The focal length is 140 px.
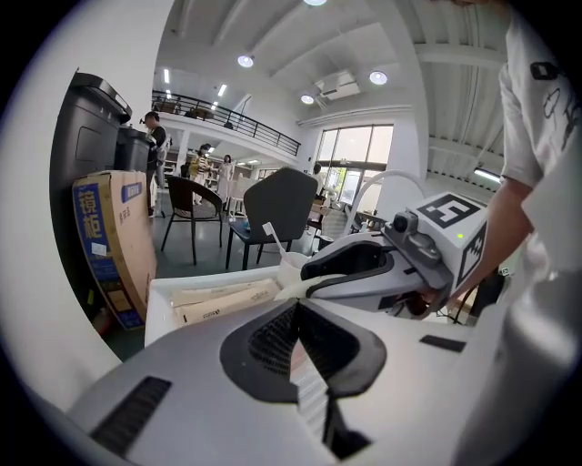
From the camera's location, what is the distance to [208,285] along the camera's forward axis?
23.4 cm

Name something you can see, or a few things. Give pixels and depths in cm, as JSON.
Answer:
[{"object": "soap dish", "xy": [227, 299], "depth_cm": 21.7}]

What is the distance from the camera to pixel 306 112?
17.492 feet

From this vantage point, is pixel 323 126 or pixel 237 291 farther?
pixel 323 126

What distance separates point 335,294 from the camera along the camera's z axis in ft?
0.329

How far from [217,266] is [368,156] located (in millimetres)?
5535

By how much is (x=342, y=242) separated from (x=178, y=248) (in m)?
1.563

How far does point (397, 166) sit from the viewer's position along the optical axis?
3.387m

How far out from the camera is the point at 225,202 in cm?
271.0

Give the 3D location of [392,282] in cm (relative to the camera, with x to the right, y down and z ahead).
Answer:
(8.1, 4.1, 9.6)

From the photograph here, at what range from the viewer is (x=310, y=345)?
3.39 inches

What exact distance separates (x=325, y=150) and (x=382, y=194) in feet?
10.685

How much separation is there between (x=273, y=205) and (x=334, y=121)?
636.2cm

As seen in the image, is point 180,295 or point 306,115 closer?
point 180,295

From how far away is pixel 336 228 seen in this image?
191.8 cm

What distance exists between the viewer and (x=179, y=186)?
0.819 metres

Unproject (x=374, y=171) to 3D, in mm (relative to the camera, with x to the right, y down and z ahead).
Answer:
(2823, -2163, 4202)

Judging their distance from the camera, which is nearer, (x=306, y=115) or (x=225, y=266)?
(x=225, y=266)
